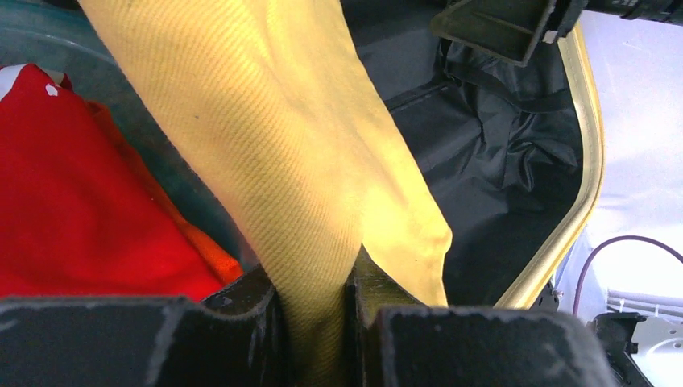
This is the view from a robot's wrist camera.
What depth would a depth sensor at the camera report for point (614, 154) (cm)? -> 55.0 centimetres
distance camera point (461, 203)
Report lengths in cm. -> 42.0 centimetres
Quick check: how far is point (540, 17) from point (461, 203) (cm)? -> 22.6 centimetres
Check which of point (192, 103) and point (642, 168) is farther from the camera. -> point (642, 168)
